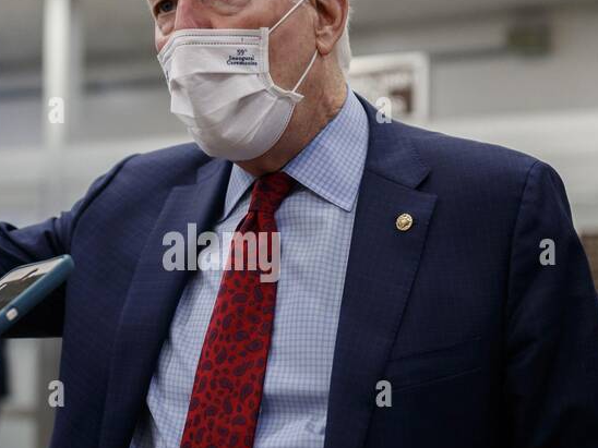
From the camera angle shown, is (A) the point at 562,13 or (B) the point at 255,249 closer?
(B) the point at 255,249

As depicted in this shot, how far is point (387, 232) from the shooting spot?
1536 millimetres

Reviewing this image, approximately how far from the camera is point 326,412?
1.45m

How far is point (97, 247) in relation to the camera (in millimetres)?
1702

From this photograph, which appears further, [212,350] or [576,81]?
[576,81]

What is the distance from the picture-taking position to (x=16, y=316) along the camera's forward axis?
128 centimetres

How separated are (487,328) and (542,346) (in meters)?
0.07

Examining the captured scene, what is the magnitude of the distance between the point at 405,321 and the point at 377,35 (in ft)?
21.2

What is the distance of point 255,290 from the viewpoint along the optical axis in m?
1.55

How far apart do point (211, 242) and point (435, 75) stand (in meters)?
6.14

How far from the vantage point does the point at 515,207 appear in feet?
5.01

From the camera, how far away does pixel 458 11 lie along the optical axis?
7515 millimetres

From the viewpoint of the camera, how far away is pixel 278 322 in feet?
5.03

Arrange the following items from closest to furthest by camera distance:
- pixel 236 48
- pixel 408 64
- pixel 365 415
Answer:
pixel 365 415 < pixel 236 48 < pixel 408 64

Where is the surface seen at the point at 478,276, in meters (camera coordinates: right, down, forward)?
(0.23, 0.07, 1.49)

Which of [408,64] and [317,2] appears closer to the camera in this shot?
[317,2]

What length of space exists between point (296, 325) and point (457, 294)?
22cm

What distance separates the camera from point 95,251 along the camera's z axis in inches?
67.0

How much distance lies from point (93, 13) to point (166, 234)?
636 centimetres

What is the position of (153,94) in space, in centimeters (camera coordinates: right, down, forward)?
(-113, -100, 870)

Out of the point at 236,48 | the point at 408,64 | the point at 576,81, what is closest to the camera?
the point at 236,48

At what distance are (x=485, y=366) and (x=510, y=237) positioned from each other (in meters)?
0.18

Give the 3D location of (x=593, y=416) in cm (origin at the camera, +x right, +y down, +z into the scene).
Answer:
(37, 25, 145)
